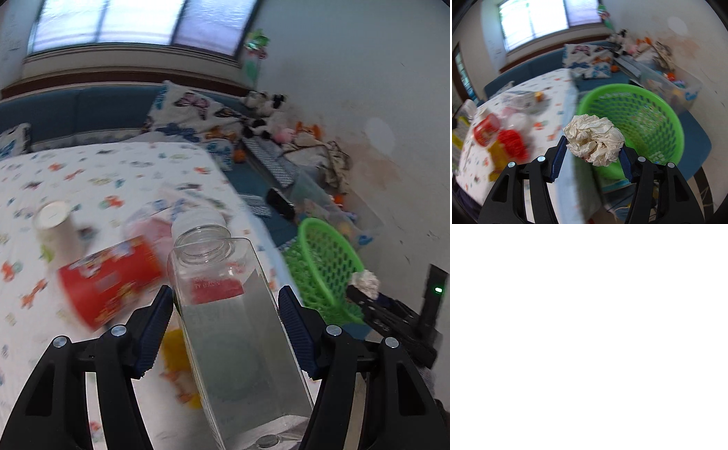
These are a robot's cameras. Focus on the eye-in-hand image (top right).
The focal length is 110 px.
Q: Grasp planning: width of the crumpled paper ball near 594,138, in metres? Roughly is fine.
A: 0.06 m
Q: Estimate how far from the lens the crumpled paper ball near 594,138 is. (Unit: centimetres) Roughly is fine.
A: 10 cm
